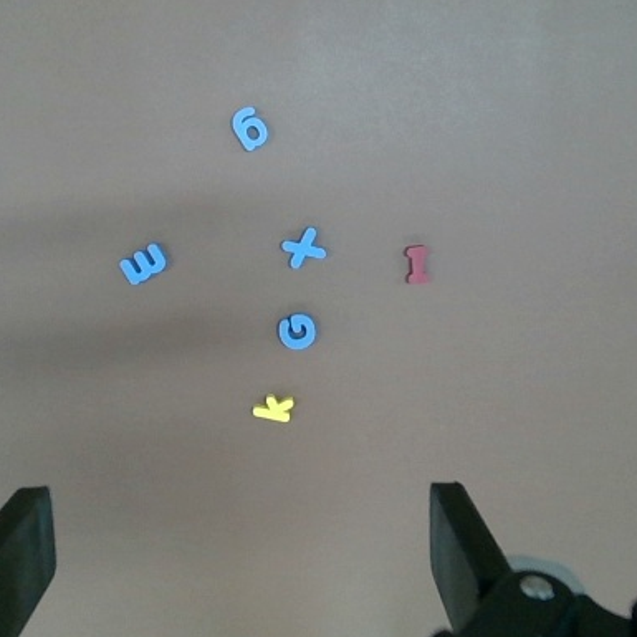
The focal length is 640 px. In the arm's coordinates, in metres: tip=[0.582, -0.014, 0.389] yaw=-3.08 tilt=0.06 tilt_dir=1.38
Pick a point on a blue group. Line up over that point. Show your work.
Blue group: pixel (305, 249)
Where the gripper would land: (274, 249)
Gap right in the picture ≈ 0.026 m
Gap up in the picture ≈ 0.000 m
Picture right, in the arm's axes = (cos(yaw), sin(yaw)) = (cos(-3.08), sin(-3.08)) = (-0.998, -0.062)
Picture up, in the arm's axes = (-sin(yaw), cos(yaw)) = (0.062, -0.998)
Move = gap right · picture right + gap up · picture up = 0.026 · (-0.998, -0.062) + 0.000 · (0.062, -0.998) = (-0.026, -0.002) m
Target = tip + move = (0.582, -0.014) + (-0.026, -0.002) = (0.556, -0.016) m
Distance to move = √((-0.026)² + (-0.002)²) = 0.026 m
Lined up to begin with (within 0.02 m)? 0.026 ≥ 0.02, so no
